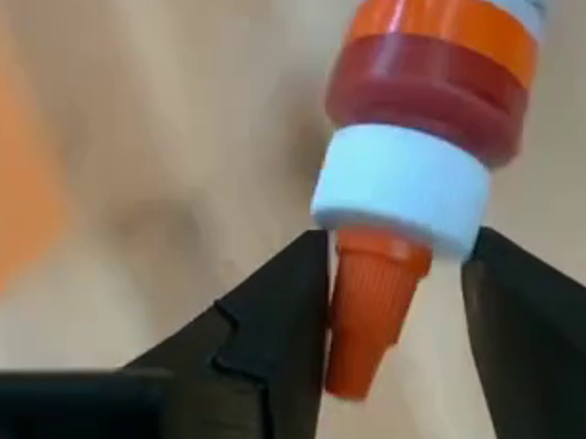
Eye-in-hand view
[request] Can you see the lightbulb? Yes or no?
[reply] No.
